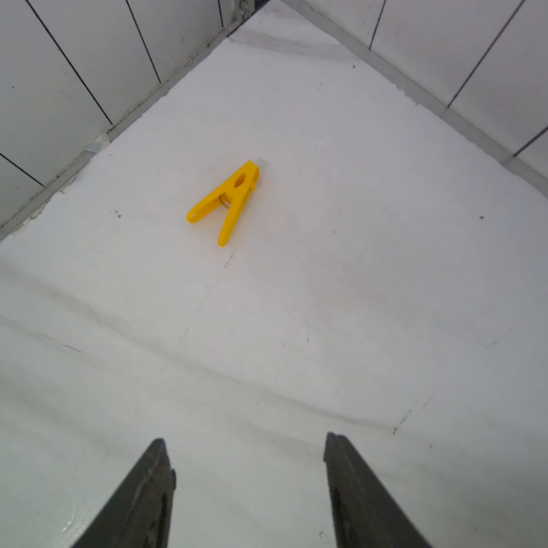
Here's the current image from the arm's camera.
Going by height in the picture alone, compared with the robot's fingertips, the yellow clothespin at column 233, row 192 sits higher.
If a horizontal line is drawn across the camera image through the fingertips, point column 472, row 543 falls below it.
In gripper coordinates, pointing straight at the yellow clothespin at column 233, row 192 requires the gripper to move up.
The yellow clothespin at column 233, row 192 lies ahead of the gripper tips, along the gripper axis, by 14.5cm.
